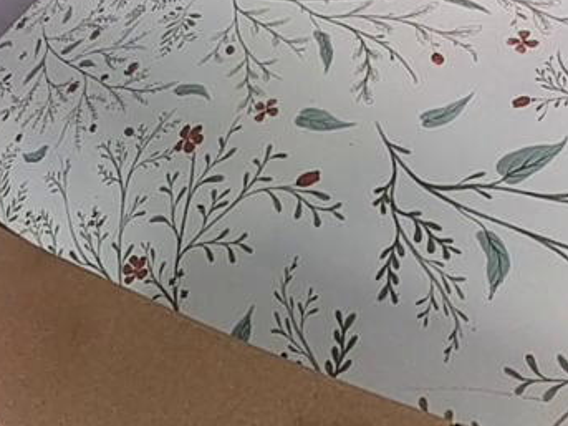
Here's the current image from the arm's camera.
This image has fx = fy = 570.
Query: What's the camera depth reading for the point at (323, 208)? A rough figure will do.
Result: 10 inches
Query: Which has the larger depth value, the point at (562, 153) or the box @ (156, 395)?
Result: the point at (562, 153)
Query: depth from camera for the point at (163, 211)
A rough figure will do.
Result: 11 inches
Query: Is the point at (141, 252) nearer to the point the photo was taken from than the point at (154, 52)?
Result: yes
